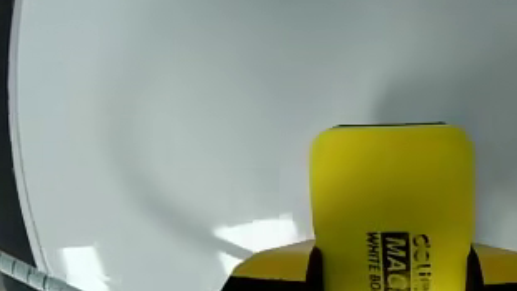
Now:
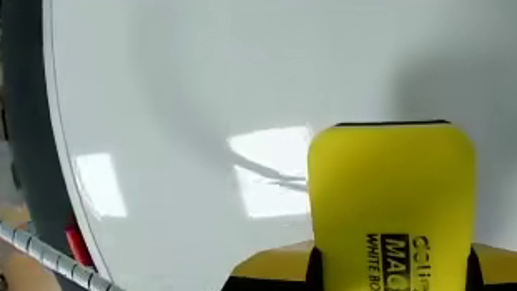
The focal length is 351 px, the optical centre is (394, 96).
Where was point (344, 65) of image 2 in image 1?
[304, 132]
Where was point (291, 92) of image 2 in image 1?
[254, 163]
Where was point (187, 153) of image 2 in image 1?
[157, 229]
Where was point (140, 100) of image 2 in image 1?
[110, 176]
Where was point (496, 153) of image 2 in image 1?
hidden
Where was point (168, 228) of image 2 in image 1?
out of view
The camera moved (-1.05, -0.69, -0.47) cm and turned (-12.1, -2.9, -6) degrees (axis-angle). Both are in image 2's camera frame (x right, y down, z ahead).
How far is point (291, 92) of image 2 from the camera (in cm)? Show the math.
In image 1: (254, 163)
Lens distortion: too large to triangulate
Estimated depth ≈ 17.5 cm
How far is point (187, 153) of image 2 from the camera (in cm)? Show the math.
In image 1: (157, 229)
Lens distortion: too large to triangulate
Estimated depth ≈ 17.9 cm
